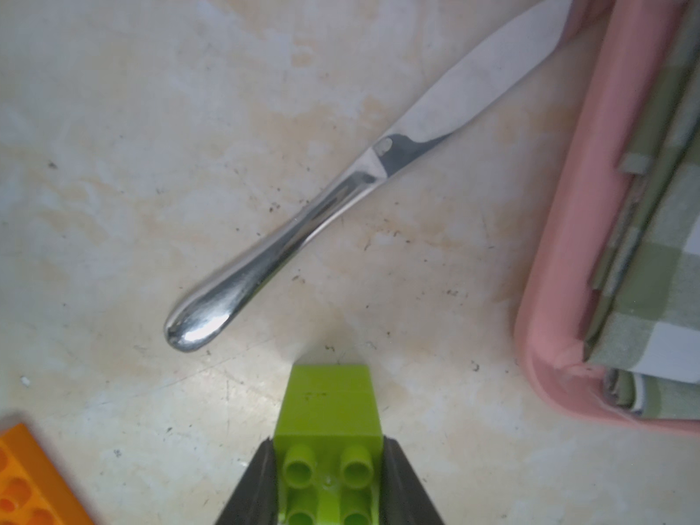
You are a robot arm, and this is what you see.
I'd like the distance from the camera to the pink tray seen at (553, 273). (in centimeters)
It's roughly 10.4 centimeters from the lens.

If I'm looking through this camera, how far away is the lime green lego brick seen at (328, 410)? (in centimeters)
I'd estimate 8.8 centimeters.

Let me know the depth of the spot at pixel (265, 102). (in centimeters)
Its depth is about 8.7 centimeters.

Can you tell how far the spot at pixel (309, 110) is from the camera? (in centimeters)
8.8 centimeters.

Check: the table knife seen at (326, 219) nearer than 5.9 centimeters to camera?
No.

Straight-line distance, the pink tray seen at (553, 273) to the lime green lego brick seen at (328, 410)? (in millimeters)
Around 85 millimeters, point to point.

